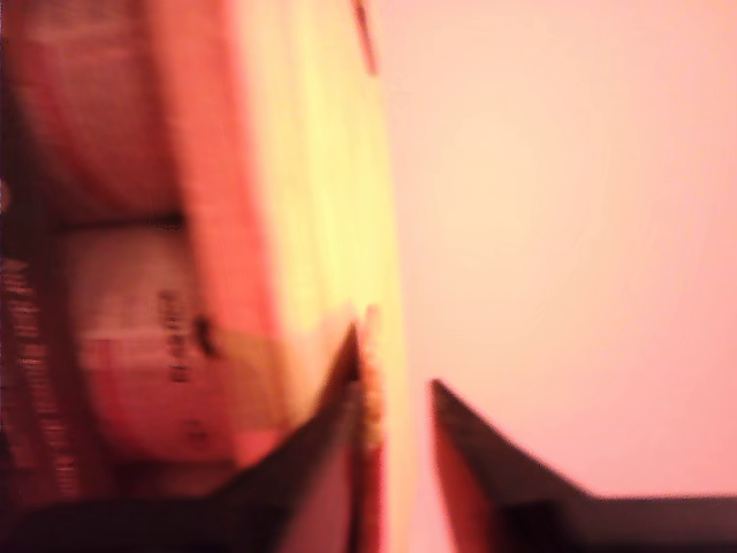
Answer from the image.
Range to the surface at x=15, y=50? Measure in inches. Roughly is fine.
~6in

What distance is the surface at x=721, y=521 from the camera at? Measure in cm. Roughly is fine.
~5cm

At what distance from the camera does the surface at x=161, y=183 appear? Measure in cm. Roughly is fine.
~18cm

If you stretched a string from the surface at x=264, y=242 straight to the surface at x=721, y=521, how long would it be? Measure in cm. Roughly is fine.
~11cm

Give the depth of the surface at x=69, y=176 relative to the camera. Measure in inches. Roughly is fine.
~7in

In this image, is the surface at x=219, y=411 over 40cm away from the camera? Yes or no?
no

